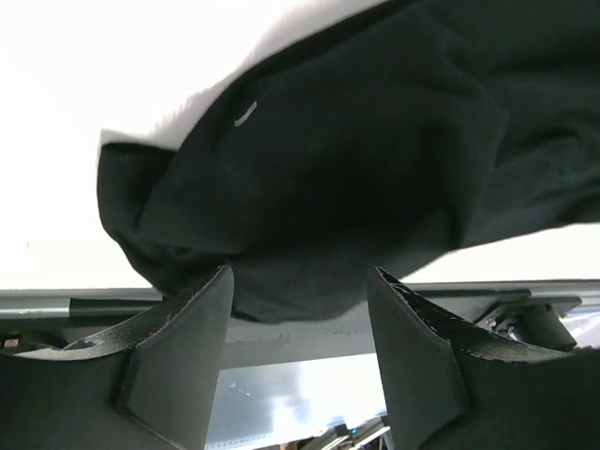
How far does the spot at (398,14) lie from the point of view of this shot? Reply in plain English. Close to 15.4 centimetres.
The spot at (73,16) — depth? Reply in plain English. Approximately 13.3 centimetres.
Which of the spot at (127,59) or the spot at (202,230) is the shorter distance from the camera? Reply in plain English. The spot at (127,59) sits closer.
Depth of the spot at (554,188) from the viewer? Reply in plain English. 27.0 centimetres, roughly.
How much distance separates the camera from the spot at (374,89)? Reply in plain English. I'd say 17.4 centimetres.
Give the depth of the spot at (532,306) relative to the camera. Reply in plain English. Depth: 50.7 centimetres.
